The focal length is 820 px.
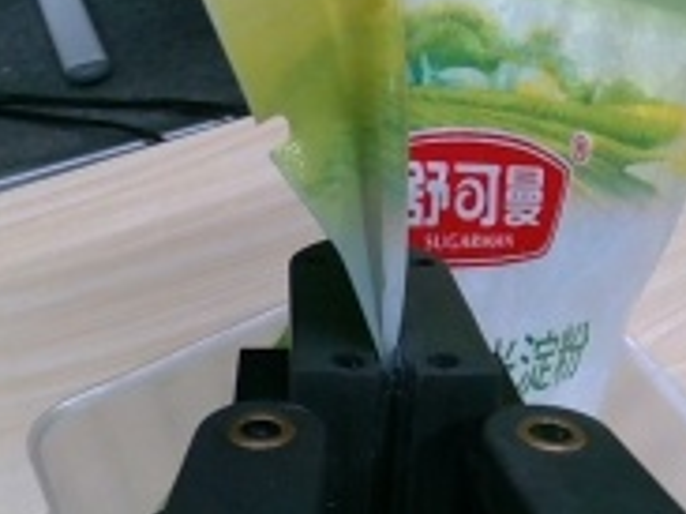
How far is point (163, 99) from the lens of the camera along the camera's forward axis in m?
1.262

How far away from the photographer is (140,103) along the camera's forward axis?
1.252 meters

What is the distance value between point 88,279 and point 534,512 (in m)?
0.255

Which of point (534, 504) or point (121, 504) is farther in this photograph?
point (121, 504)

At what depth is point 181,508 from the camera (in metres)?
0.063

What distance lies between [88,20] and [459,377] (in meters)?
1.363

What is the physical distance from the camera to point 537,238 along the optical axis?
139 millimetres

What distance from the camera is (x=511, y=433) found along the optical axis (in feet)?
0.252

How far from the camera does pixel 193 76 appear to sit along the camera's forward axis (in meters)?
1.298

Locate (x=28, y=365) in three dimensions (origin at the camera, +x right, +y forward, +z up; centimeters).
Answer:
(-10.8, 27.1, -3.7)

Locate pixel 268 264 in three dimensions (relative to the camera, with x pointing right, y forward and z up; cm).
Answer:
(-2.8, 30.4, -0.3)

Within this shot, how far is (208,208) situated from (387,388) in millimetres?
239

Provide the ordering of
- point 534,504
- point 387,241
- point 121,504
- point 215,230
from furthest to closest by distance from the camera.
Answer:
point 215,230 → point 121,504 → point 387,241 → point 534,504

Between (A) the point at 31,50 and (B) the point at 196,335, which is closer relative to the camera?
(B) the point at 196,335

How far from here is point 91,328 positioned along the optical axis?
283mm

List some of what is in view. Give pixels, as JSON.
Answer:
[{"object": "pouch", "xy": [534, 84]}]

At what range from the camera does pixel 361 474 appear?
3.35 inches

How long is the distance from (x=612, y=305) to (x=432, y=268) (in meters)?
0.054
